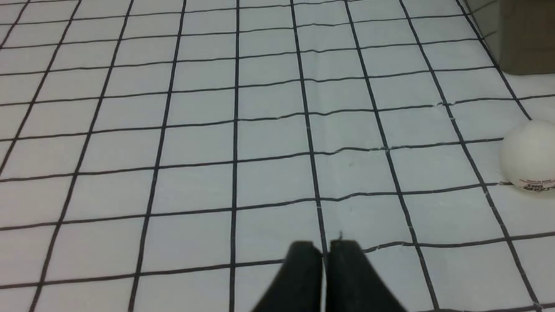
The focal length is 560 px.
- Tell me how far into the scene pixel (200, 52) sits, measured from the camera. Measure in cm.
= 48.0
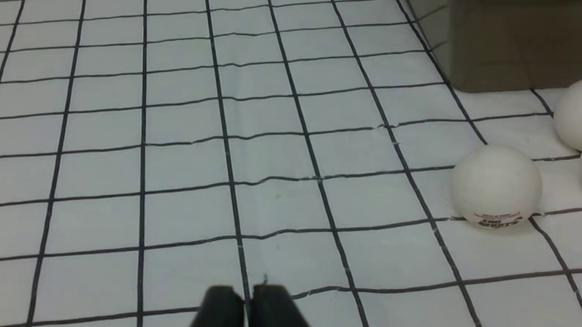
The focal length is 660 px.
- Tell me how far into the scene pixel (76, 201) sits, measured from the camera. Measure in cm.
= 36.4
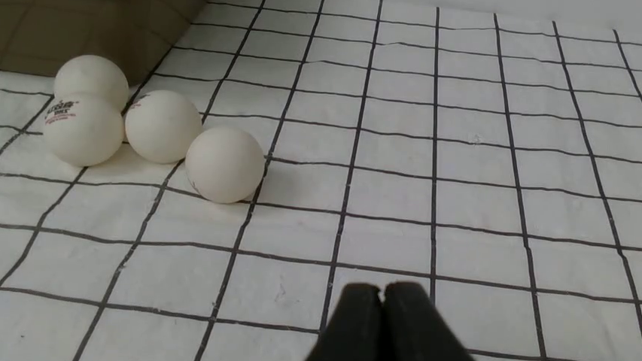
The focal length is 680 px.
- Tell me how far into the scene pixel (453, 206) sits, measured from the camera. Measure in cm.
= 36.7
